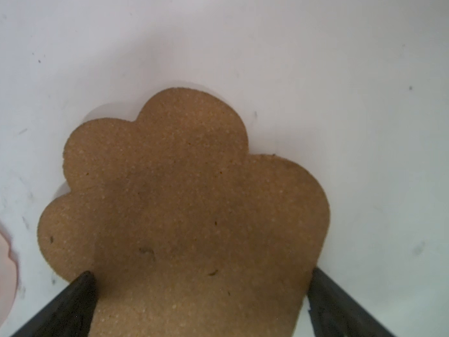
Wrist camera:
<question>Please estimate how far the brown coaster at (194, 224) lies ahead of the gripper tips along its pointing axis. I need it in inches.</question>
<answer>0.2 inches</answer>
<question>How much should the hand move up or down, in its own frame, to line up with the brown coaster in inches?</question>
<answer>up by 1.0 inches</answer>
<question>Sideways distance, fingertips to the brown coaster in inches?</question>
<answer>left by 0.1 inches</answer>
